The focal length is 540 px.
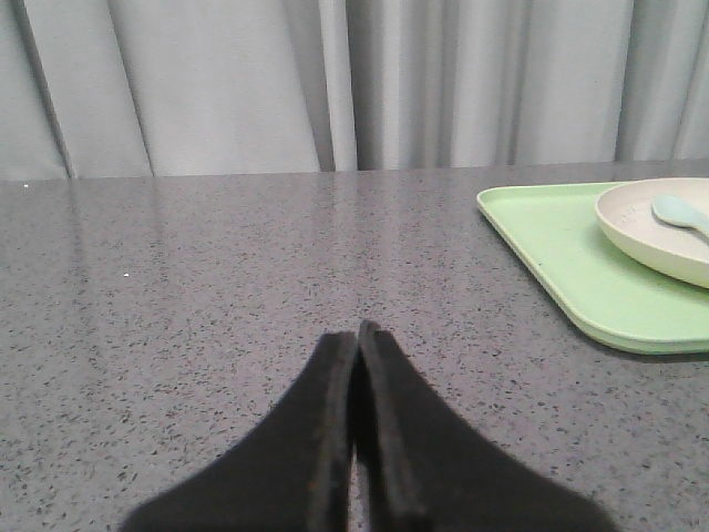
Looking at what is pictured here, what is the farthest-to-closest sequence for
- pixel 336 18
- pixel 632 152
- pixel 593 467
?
pixel 632 152, pixel 336 18, pixel 593 467

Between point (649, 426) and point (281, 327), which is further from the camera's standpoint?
point (281, 327)

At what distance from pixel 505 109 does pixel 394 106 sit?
0.137 m

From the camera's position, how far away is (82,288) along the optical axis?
36.7cm

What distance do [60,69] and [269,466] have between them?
24.82 inches

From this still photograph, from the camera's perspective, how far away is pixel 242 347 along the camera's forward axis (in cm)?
29.2

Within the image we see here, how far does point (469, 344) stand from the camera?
0.289 metres

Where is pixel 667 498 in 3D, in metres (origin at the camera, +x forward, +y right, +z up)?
(0.195, 0.111, -0.091)

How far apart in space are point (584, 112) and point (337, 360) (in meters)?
0.623

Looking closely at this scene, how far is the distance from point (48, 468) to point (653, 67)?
680mm

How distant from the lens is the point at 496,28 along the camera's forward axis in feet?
1.964

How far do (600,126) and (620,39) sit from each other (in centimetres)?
9.6

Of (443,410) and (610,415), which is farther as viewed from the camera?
(610,415)

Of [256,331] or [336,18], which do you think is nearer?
[256,331]

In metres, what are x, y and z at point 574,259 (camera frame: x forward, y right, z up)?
(0.384, 0.154, -0.013)

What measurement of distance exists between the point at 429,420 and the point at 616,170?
62.0 cm

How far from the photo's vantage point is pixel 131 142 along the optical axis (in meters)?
0.620

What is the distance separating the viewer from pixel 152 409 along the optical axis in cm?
24.8

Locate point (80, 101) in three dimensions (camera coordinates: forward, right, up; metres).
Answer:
(0.596, -0.299, 0.152)

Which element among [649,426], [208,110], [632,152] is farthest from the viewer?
[632,152]

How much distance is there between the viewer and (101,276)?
0.385 metres

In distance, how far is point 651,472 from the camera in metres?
0.206

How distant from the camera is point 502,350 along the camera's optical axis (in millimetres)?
283
